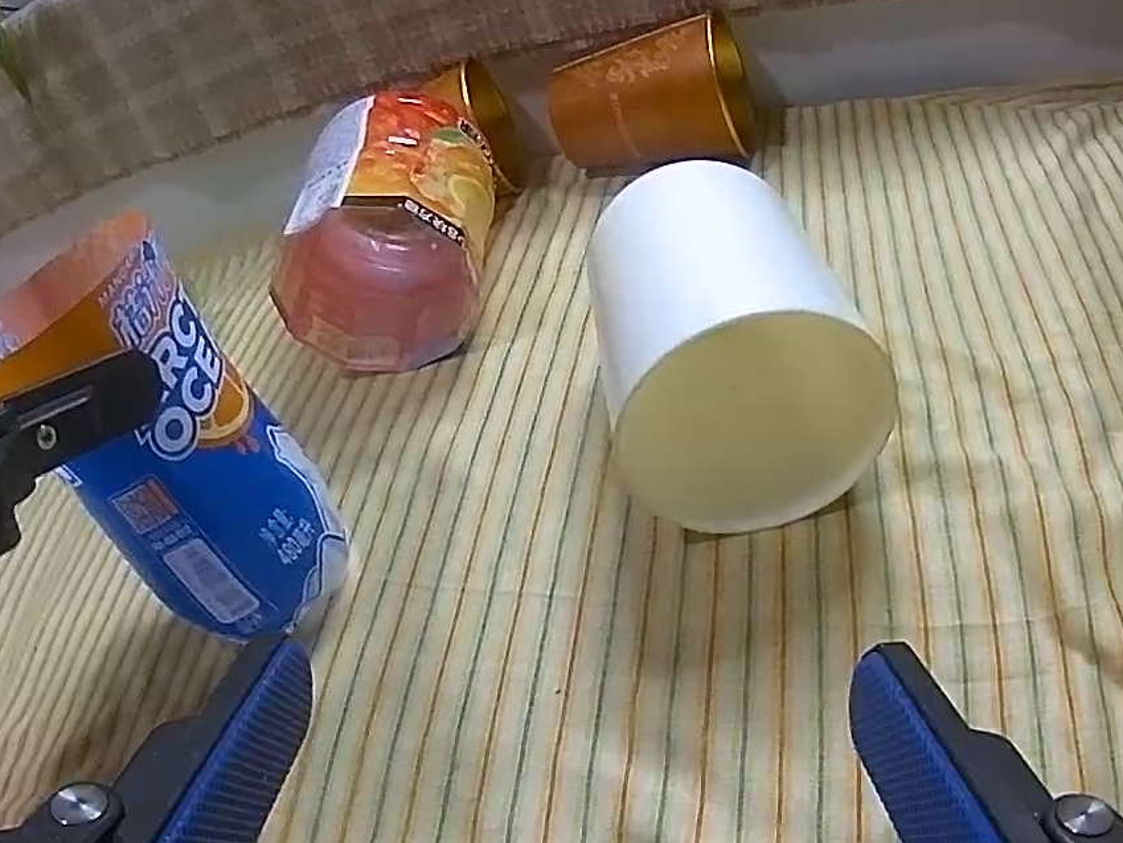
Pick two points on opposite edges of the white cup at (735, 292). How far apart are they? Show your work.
Actual size ≈ 10.9 cm
Opposite edges: (717, 162), (769, 526)
Size in the image = √((769 - 717)² + (526 - 162)²) = 368 px
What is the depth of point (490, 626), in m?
0.228
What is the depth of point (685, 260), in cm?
20.4
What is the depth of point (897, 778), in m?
0.093
